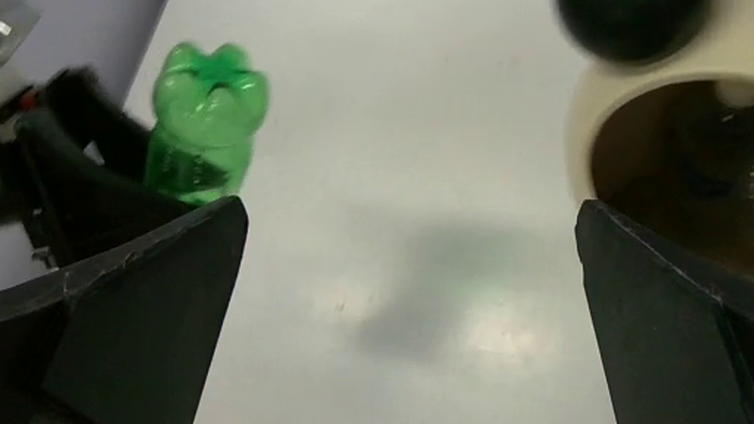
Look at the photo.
The white cap: how far in front of the fingers, along the direction the hand points? Tell me briefly. 173mm from the fingertips.
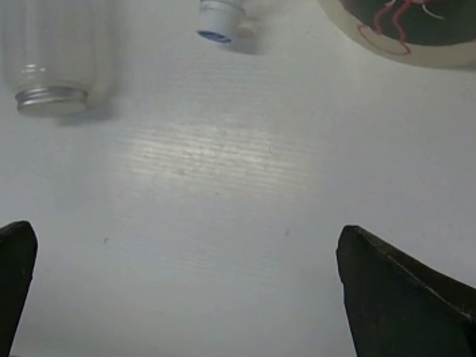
The white cap at [221, 16]: how far in front of the fingers, along the direction the hand points? Tell me briefly. 230mm from the fingertips.
